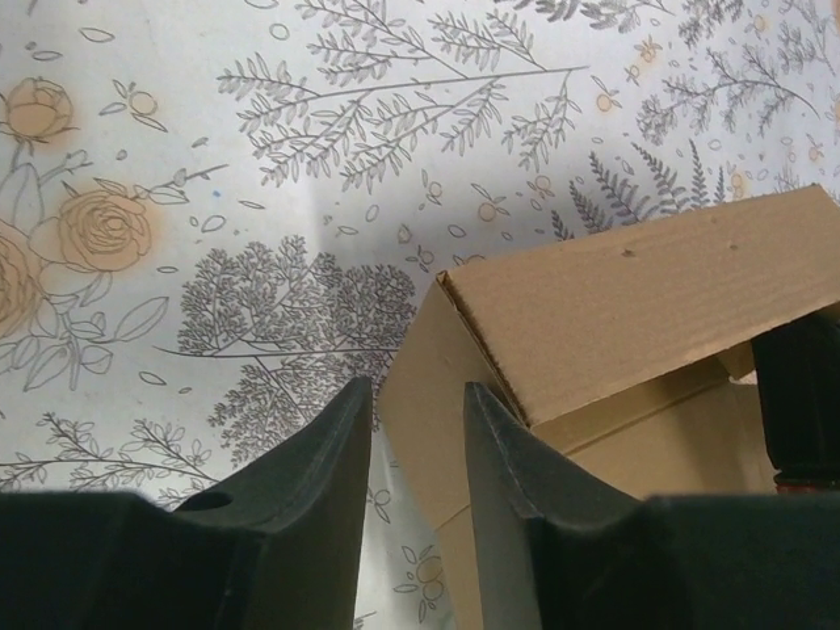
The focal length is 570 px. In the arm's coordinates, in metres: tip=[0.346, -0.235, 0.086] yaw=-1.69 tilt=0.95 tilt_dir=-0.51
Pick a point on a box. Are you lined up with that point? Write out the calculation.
Box: pixel (601, 324)
Spot straight below the gripper: (327, 365)
Gap right in the image ≈ 0.049 m
Gap up in the image ≈ 0.018 m
Image right, in the arm's axes = (cos(yaw), sin(yaw)) = (cos(-1.69), sin(-1.69)) = (-0.119, -0.993)
Image up, in the arm's axes = (-sin(yaw), cos(yaw)) = (0.993, -0.119)
Move = gap right · image right + gap up · image up = 0.049 · (-0.119, -0.993) + 0.018 · (0.993, -0.119) = (0.012, -0.051) m
New position = tip + move = (0.346, -0.235) + (0.012, -0.051) = (0.358, -0.286) m
Distance to move = √(0.012² + (-0.051)²) = 0.052 m
Lined up (within 0.02 m)? 0.052 ≥ 0.02, so no
